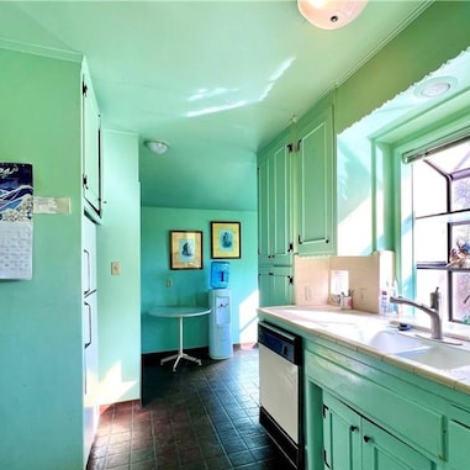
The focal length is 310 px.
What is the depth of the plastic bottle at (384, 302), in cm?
203.5
